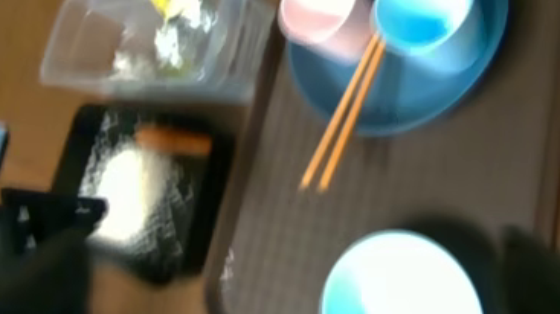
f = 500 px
To line the gripper up with the blue plate at (412,95), it needs to move 114 mm right.
The range from the camera to the small pink cup is 458 mm.
In camera coordinates, the blue plate at (412,95) has a depth of 446 mm.
The wooden chopstick at (357,87) is located 349 mm from the end effector's fingertips.
The horizontal offset in the image from the tool tip to the small pink cup is 35 mm right.
